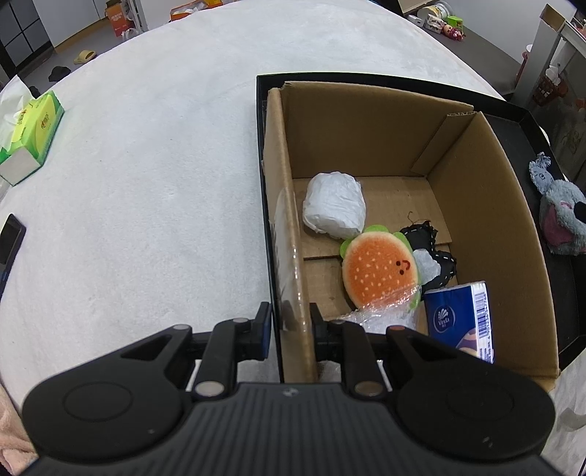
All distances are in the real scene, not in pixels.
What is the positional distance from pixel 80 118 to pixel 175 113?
190mm

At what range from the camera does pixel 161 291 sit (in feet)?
0.652

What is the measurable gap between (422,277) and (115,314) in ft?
0.802

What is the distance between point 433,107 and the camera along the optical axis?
0.498ft

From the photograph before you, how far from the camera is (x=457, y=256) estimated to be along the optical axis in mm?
198

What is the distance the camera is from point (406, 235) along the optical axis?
0.622 ft

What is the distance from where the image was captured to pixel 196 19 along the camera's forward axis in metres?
0.381

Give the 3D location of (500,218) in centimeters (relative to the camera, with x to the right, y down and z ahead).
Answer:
(14.6, -1.8, 14.7)

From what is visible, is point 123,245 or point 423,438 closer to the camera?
point 423,438

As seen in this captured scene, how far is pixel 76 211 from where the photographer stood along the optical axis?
22.8 cm

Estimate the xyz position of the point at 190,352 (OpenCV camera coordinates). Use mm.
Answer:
(-35, 38, 86)

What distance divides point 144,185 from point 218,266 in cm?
11.8

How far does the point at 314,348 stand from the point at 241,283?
120 millimetres

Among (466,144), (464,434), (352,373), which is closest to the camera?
(464,434)

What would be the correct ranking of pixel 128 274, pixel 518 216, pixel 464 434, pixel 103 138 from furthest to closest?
pixel 103 138 > pixel 128 274 > pixel 518 216 > pixel 464 434

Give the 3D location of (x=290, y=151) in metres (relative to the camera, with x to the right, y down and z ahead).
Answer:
(0.001, -0.066, 0.187)

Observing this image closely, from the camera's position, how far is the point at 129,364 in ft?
0.208

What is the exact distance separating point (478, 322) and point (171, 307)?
21.6cm

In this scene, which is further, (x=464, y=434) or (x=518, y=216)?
(x=518, y=216)

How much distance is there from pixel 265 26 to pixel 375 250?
1.433 feet

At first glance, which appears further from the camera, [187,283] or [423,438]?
[187,283]

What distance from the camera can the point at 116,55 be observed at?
350 mm

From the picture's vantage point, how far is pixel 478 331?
13.0 centimetres
